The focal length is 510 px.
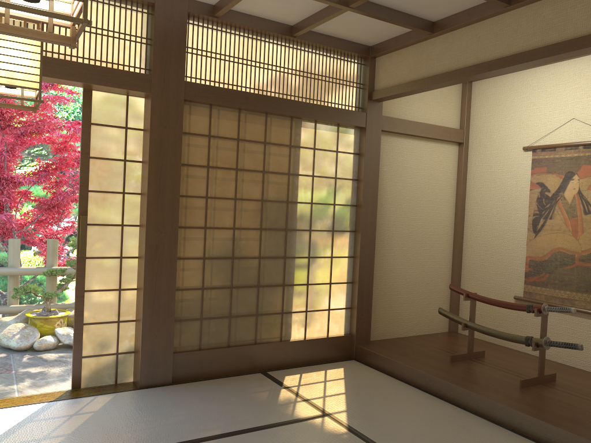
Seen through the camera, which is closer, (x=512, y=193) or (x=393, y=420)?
(x=393, y=420)

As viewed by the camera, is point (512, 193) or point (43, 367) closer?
point (43, 367)

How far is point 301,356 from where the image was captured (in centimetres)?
467

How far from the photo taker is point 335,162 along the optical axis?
190 inches

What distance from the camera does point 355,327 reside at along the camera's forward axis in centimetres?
493

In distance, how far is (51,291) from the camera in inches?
239

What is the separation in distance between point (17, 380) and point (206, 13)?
11.0 feet

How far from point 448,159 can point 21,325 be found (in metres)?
4.81

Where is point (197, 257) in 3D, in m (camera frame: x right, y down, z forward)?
(-0.80, 0.29, 4.16)

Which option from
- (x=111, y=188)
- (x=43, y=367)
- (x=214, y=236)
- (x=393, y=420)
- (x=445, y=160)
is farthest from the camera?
(x=445, y=160)

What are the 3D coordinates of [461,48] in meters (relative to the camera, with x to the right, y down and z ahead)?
(1.30, -1.36, 4.01)

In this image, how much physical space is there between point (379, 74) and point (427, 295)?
2.37 meters

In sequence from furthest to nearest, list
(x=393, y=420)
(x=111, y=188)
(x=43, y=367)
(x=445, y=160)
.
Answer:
(x=445, y=160) → (x=43, y=367) → (x=111, y=188) → (x=393, y=420)

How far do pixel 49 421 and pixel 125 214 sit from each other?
60.0 inches

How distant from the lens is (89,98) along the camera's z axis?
3778mm

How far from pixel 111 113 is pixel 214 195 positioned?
3.30 feet

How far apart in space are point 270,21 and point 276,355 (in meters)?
2.87

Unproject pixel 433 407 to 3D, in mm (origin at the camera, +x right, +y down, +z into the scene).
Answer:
(1014, 1371, 3769)

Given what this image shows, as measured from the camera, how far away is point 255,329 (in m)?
4.46

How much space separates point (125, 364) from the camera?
4014 mm

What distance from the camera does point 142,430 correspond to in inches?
125

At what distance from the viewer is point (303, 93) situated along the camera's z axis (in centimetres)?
461

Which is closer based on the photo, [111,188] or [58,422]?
[58,422]
